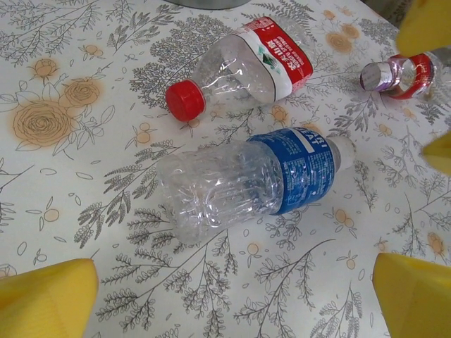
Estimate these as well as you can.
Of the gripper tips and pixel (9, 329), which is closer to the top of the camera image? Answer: The gripper tips.
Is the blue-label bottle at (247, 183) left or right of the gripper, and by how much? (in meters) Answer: 0.010 m to the right.
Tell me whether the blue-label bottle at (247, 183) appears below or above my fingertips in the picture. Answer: Above.
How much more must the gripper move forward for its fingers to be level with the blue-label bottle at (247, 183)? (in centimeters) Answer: About 8.3 cm.
